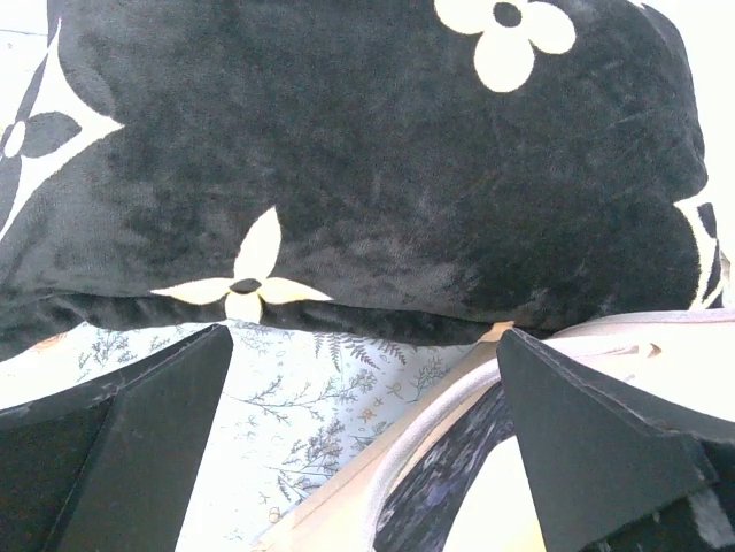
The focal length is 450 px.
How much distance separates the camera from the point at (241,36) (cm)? 28.4
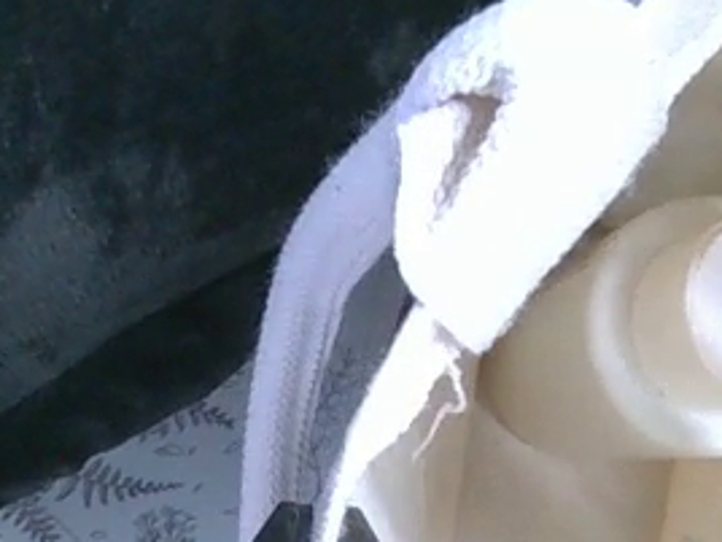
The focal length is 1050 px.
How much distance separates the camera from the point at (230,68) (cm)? 22.2
